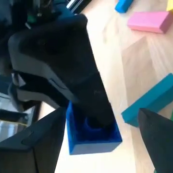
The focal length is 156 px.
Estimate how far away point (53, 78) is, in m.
0.105
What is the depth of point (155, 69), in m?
0.202
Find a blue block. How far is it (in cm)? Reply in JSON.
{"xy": [91, 133], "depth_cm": 10.4}
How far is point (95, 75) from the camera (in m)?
0.111
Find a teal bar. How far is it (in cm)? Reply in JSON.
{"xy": [153, 98], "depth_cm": 16.3}
